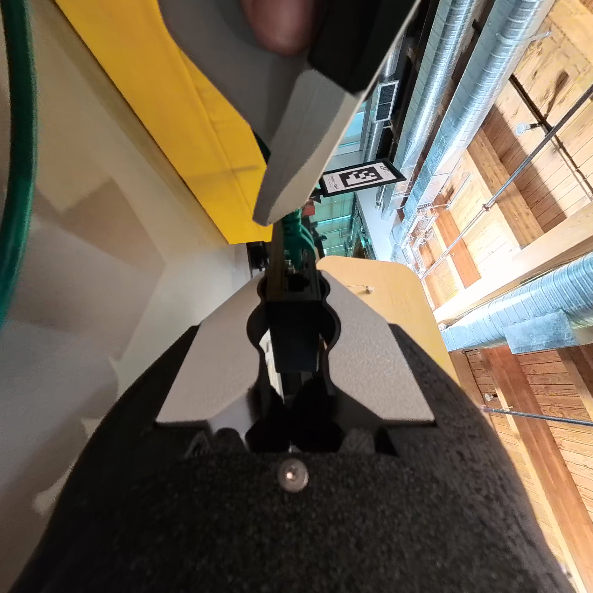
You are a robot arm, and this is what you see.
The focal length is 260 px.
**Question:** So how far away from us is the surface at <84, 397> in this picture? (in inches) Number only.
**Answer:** 4.1

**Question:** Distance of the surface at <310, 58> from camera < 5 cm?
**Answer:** no

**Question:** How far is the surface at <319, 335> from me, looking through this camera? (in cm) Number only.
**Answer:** 11.9

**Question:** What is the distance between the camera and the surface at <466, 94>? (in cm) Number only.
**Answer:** 273.4

